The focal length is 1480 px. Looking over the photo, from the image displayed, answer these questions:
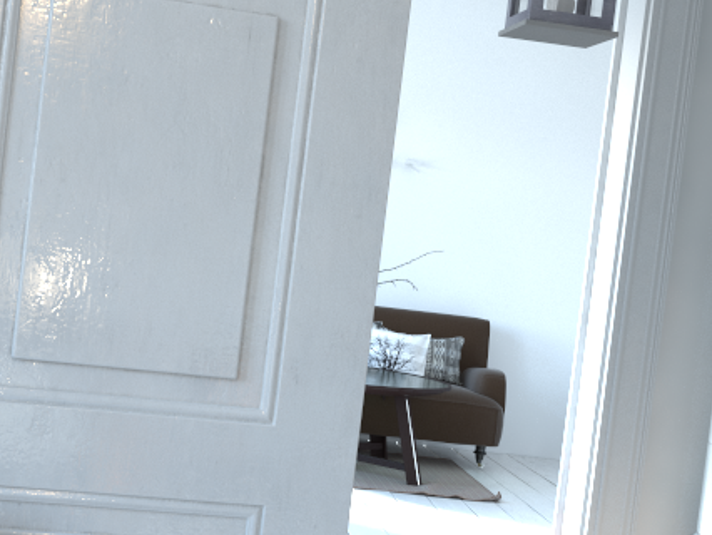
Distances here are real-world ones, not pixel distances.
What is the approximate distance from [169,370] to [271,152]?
32 centimetres

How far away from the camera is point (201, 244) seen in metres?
1.98

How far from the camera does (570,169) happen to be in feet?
30.7

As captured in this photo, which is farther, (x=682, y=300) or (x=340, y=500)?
(x=682, y=300)

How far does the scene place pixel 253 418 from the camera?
2010 millimetres

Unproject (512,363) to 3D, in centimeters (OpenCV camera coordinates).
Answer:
(97, 60, 933)

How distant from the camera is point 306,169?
6.61 ft

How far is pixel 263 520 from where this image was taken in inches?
79.4

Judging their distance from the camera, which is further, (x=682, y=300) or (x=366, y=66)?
(x=682, y=300)

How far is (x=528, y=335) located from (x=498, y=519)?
104 inches

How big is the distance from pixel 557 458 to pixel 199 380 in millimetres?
7614

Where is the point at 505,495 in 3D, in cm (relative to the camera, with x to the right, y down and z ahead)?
(76, 116, 758)

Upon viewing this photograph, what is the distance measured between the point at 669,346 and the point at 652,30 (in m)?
1.11

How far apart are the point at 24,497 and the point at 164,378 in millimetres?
242

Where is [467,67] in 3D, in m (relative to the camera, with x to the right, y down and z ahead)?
(0.68, -1.23, 9.25)

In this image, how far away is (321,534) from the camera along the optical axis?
204cm

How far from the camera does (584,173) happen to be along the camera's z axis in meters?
9.36

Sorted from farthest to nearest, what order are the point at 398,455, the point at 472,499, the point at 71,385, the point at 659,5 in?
the point at 398,455, the point at 472,499, the point at 659,5, the point at 71,385

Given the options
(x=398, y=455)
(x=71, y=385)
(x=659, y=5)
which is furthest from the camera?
(x=398, y=455)

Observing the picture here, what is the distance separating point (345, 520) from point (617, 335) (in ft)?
10.9

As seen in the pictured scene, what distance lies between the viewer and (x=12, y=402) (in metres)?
1.92

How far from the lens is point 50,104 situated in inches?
75.3

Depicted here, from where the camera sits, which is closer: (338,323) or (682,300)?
(338,323)
